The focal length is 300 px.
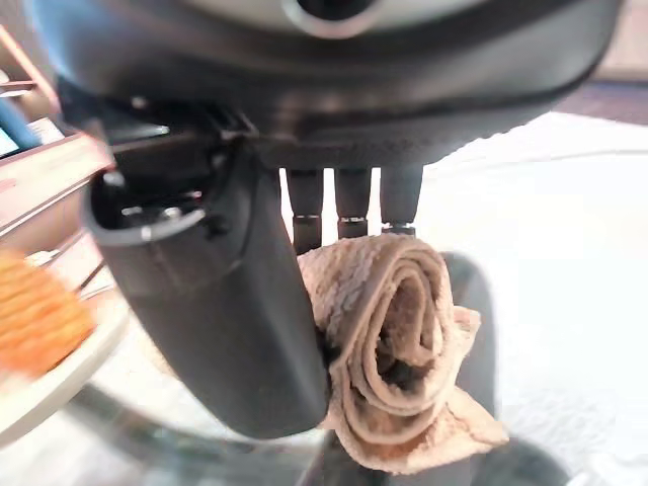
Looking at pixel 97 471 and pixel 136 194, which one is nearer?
pixel 136 194

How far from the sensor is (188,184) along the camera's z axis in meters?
0.06

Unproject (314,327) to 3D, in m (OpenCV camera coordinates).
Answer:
(-0.003, 0.021, 0.087)

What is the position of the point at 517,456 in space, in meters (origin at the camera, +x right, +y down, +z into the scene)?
(0.073, 0.077, 0.116)

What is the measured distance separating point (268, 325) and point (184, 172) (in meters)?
0.04

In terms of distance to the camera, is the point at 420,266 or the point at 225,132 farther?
the point at 420,266

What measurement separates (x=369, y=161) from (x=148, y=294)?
0.187 ft

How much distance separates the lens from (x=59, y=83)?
52 millimetres

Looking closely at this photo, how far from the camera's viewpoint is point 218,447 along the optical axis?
191 millimetres

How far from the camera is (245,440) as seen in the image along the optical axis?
0.608ft

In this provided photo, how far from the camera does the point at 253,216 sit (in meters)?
0.06

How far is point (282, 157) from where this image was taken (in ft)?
0.23

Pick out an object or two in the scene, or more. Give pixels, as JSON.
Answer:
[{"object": "cloth", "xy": [394, 343]}]

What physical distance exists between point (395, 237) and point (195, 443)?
0.20 meters

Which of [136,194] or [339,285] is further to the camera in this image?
[339,285]

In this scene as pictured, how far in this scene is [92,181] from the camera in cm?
6.1

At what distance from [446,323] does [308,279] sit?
0.04 meters

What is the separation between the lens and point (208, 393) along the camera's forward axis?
7.7 cm
